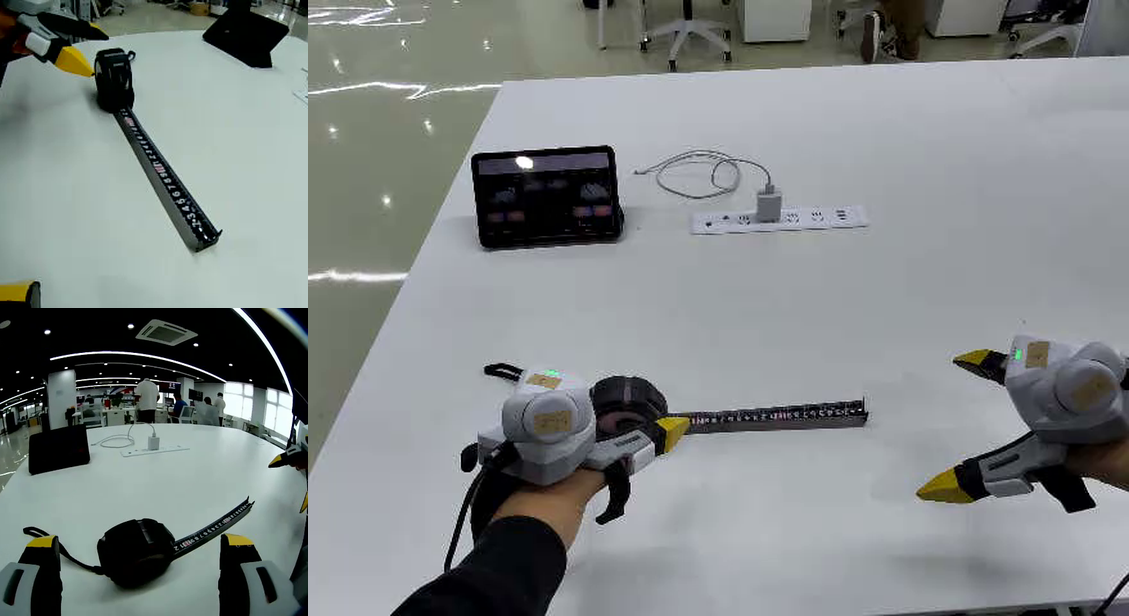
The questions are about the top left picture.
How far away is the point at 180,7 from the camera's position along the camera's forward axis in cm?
452.2

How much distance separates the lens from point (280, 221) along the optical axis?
23.3 centimetres

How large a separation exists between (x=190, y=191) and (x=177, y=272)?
0.093 m

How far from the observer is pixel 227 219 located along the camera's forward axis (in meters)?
0.237

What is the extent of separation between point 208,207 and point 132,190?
8.3 centimetres

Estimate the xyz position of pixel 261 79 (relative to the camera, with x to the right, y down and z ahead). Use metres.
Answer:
(0.235, -0.171, 0.495)

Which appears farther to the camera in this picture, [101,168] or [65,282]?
[101,168]

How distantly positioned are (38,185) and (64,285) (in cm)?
12.4

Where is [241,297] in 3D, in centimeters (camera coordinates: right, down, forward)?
(7.4, 12.3, 17.7)

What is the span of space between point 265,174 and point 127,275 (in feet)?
0.665

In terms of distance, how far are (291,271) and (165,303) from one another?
125mm

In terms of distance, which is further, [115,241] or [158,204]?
[158,204]

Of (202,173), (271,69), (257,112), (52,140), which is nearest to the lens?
(202,173)

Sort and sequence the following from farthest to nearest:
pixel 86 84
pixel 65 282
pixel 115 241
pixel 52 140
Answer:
pixel 86 84 > pixel 52 140 > pixel 115 241 > pixel 65 282

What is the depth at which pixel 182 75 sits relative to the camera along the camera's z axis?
47.1cm

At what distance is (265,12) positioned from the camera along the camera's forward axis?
14.330 ft

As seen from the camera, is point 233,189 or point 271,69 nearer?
point 233,189

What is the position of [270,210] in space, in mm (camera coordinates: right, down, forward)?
(128, 61, 244)

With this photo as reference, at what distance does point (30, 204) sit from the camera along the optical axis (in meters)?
0.244

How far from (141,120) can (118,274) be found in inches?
8.68

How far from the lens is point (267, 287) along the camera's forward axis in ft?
0.593

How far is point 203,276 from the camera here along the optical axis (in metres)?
0.193

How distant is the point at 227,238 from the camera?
0.720 feet
